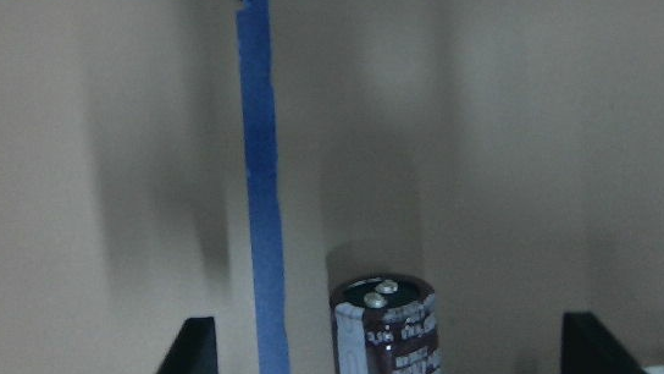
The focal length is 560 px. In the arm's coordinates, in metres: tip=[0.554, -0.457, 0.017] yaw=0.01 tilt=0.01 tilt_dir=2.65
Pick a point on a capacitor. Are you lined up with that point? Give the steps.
Capacitor: pixel (386, 348)
Going straight down, the gripper lands at: (383, 327)
Error right in the image ≈ 0.000 m
Error up in the image ≈ -0.001 m
Image right, in the arm's axes = (cos(yaw), sin(yaw)) = (cos(0.01), sin(0.01)) = (1.000, 0.010)
Image up, in the arm's axes = (-sin(yaw), cos(yaw)) = (-0.010, 1.000)
Move = error right × image right + error up × image up = 0.000 × (1.000, 0.010) + (-0.001) × (-0.010, 1.000) = (0.000, -0.001) m
New position = tip + move = (0.554, -0.457) + (0.000, -0.001) = (0.554, -0.458) m
Length of the move = √(0.000² + (-0.001)²) = 0.001 m
Lined up (within 0.02 m)? 0.001 < 0.02, so yes
